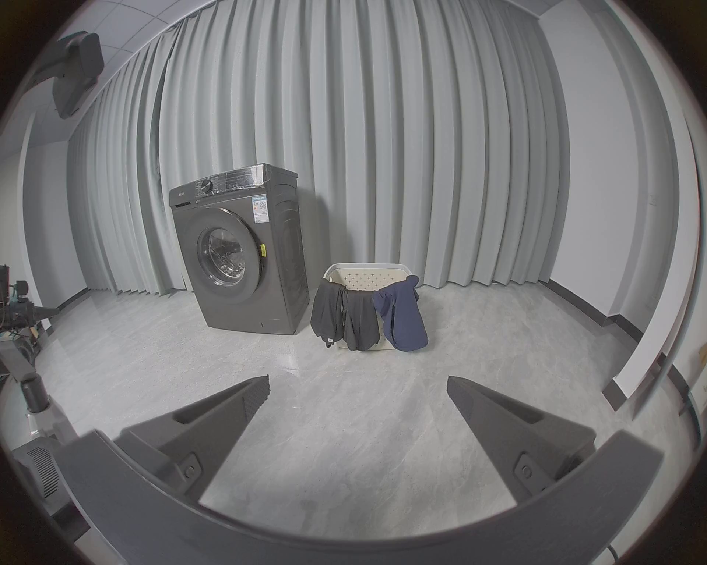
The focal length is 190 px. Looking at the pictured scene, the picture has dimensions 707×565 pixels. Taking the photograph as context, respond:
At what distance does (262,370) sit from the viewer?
768 millimetres

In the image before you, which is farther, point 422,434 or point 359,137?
point 359,137

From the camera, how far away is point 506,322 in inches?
39.38

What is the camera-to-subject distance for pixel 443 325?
1.036 m

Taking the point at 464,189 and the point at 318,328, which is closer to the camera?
the point at 318,328

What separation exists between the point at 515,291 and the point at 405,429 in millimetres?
1535

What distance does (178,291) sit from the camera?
1529mm

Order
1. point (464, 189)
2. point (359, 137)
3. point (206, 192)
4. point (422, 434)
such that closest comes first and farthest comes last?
point (422, 434) → point (206, 192) → point (359, 137) → point (464, 189)

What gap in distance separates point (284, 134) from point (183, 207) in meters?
0.800

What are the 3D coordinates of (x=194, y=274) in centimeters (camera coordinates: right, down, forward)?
(-82.7, -4.4, 82.4)

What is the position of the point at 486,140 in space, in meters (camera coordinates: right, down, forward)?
(0.919, -0.987, 0.972)

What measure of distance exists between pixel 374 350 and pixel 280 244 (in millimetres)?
656

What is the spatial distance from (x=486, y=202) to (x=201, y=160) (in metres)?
2.155

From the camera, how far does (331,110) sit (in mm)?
948

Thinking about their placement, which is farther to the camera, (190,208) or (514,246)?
(514,246)

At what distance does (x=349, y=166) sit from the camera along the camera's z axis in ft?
3.780

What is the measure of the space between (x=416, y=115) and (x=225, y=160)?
4.395ft

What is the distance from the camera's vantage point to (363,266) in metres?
0.970

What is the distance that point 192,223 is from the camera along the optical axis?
73.9 centimetres

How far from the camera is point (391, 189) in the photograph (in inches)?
44.98

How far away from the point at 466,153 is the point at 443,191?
1.153ft

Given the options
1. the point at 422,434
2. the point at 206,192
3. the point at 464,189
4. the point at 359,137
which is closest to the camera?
the point at 422,434

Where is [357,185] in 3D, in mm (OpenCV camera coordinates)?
(23, -633, 1167)
